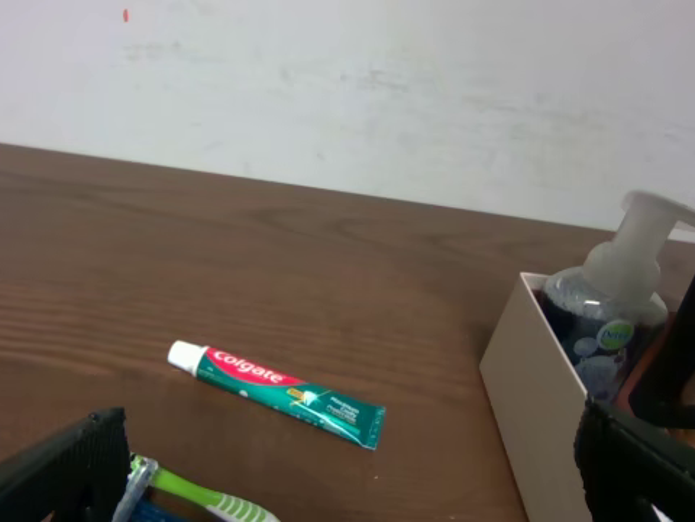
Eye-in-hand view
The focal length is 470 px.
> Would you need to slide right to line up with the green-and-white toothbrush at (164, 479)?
no
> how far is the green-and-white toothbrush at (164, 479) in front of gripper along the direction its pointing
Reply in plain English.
The remaining forward travel before the fingers are even with the green-and-white toothbrush at (164, 479) is 3.8 inches.
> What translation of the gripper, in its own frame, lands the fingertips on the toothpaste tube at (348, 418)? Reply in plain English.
Measured from the fingertips in the gripper frame, the toothpaste tube at (348, 418) lies 0.1 inches right, 5.7 inches down and 5.9 inches forward.
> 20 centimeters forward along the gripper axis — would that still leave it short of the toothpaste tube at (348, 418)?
no
